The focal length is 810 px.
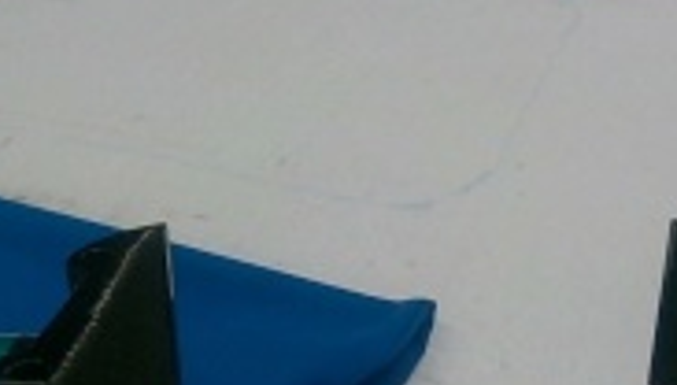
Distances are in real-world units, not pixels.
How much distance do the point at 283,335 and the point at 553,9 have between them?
8.80 inches

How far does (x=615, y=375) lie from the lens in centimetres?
20.9

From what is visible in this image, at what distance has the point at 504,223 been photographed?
263mm

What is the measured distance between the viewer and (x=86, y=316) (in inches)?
3.31

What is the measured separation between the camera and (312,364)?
0.22 meters

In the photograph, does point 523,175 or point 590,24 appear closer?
point 523,175

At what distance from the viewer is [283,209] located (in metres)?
0.28

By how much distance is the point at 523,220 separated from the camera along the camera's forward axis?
263 mm

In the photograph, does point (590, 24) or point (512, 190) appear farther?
point (590, 24)

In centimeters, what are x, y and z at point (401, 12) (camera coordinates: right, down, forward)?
(3.0, -8.3, 39.0)

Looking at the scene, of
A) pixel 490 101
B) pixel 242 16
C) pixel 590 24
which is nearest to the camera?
pixel 490 101

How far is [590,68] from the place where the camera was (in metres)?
0.33

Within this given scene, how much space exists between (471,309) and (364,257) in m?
0.04

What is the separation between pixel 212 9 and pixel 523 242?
0.23m

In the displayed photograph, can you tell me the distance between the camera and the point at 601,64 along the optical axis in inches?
13.10

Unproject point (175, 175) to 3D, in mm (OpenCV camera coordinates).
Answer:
(-61, -6, 306)

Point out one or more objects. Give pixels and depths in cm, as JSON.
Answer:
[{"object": "white mat", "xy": [664, 64], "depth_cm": 32.7}]

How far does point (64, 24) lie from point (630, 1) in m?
0.28
